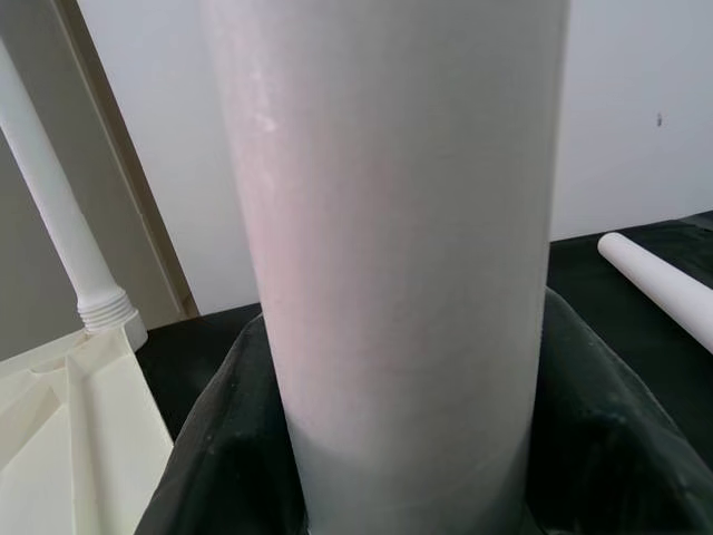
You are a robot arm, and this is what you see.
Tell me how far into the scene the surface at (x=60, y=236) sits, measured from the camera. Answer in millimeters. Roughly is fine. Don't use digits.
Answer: Four hundred forty-seven millimetres.
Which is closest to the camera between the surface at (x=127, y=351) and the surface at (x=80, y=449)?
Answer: The surface at (x=80, y=449).
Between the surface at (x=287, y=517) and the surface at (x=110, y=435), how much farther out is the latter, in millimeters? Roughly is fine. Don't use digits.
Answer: Two hundred fifty-five millimetres.
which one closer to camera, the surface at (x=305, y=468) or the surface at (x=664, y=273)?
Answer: The surface at (x=305, y=468).
